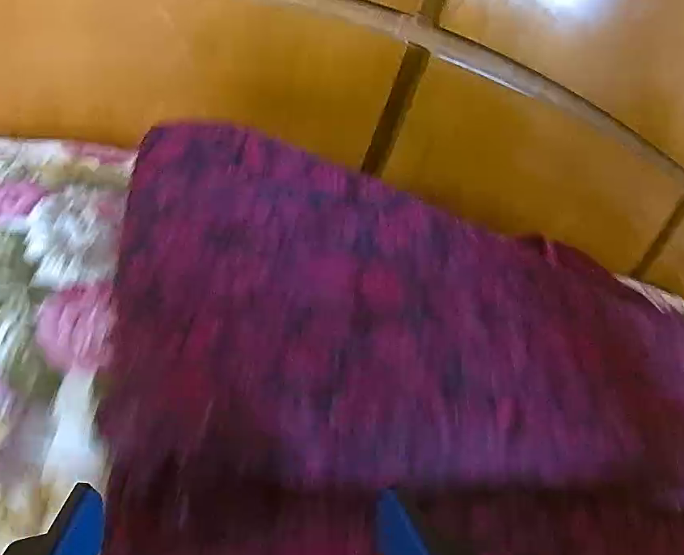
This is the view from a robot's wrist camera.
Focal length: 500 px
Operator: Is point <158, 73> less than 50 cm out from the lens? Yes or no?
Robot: yes
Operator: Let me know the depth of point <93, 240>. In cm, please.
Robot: Estimated at 24.1 cm.
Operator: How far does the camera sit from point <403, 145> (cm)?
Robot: 42.7 cm.
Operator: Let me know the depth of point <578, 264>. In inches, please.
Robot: It's roughly 14.2 in from the lens.
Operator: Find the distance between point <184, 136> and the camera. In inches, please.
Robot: Somewhere near 8.5 in.
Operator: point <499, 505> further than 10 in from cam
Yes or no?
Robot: no
